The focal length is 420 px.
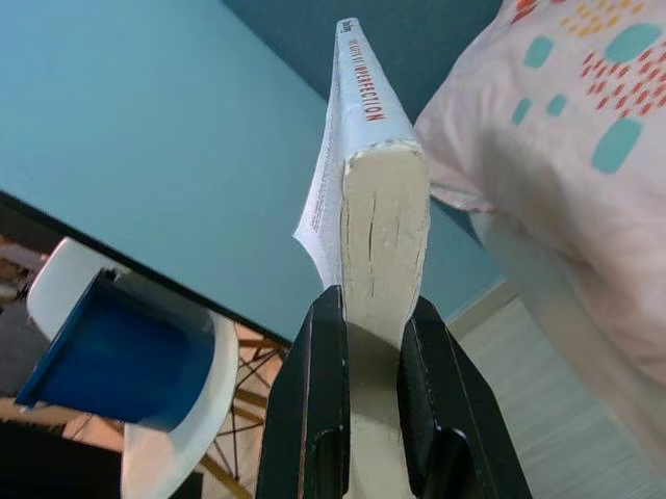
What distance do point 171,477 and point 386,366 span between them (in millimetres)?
906

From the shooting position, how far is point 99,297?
87.7 cm

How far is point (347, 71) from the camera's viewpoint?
0.398ft

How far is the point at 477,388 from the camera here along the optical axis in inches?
2.79

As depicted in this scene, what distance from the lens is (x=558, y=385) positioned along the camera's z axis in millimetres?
821

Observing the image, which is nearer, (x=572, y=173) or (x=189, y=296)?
(x=572, y=173)

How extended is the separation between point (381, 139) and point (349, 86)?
0.155ft

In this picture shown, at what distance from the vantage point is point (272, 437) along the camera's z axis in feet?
0.214

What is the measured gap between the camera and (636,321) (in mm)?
299

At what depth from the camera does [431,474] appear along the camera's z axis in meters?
0.070

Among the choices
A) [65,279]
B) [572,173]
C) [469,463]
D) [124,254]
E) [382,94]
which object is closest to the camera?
[469,463]

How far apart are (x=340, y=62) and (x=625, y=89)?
0.787 ft

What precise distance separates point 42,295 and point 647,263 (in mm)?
1177

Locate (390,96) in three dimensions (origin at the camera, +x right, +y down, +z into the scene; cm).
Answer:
(1.3, -3.3, 9.6)

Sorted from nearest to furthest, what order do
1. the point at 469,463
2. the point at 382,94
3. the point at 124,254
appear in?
1. the point at 469,463
2. the point at 382,94
3. the point at 124,254

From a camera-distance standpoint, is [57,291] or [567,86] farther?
[57,291]

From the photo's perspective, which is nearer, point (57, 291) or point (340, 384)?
point (340, 384)

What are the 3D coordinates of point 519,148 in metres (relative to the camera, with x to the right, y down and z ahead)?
(0.148, -0.074, 0.331)

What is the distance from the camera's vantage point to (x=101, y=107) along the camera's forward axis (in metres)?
0.598

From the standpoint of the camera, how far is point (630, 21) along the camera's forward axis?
0.924 feet

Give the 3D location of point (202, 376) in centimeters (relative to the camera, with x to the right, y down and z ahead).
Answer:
(-28.6, 29.7, 93.4)

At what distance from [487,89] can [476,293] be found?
30.56 inches

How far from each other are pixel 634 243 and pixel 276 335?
2.527 ft
